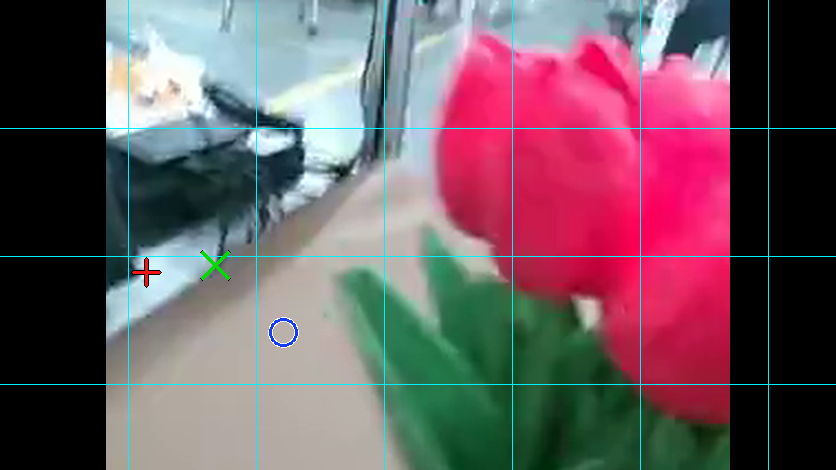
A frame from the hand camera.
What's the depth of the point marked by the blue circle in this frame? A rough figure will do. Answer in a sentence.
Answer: Seen from the camera, the point marked by the blue circle lies at a depth of 71 centimeters.
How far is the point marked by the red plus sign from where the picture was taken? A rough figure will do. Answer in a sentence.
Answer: The distance from the camera to the point marked by the red plus sign is 79 centimeters.
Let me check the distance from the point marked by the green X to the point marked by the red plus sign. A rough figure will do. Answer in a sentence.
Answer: The point marked by the green X and the point marked by the red plus sign are 6 centimeters apart.
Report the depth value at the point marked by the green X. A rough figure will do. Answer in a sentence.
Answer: The camera sees the point marked by the green X at a depth of 82 centimeters.
